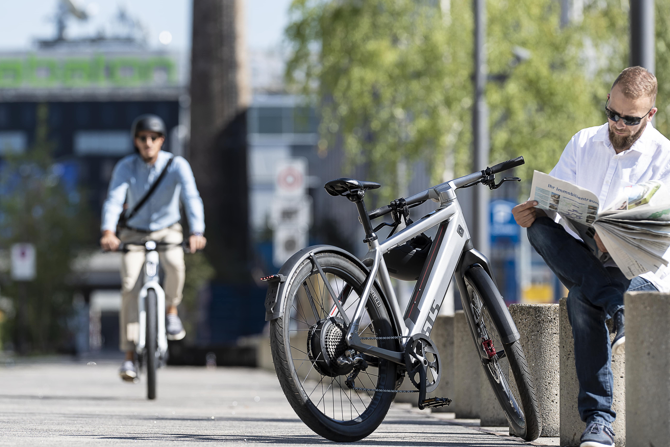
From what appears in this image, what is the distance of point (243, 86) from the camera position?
74057 mm

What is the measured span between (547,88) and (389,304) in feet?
118

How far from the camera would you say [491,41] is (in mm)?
46074

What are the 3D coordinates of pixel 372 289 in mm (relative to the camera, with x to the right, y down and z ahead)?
(162, 284, 10180)

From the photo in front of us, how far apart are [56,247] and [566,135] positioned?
1284 inches

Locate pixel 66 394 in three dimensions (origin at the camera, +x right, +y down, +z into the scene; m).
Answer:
(-2.26, 1.44, 19.77)

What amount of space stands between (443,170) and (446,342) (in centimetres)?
3302

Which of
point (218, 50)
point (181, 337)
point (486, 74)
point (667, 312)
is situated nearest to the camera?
point (667, 312)

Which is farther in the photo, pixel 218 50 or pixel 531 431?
pixel 218 50

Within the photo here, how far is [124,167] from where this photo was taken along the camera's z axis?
17918 millimetres

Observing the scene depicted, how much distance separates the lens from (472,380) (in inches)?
555

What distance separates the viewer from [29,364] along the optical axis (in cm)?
4773

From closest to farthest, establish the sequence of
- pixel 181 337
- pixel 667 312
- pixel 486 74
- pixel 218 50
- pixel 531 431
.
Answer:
pixel 667 312
pixel 531 431
pixel 181 337
pixel 486 74
pixel 218 50

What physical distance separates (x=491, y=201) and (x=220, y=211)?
3635cm

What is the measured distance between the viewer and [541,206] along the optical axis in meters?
9.84

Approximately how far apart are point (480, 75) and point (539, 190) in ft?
75.4

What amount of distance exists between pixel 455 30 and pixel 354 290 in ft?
118

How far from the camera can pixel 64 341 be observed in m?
76.0

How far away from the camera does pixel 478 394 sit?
14.0 meters

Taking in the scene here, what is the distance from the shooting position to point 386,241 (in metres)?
10.4

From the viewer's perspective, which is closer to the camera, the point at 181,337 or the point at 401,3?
the point at 181,337

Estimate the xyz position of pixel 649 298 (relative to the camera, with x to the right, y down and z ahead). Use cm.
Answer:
(121, 29, 900)

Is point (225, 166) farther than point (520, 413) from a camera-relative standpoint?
Yes
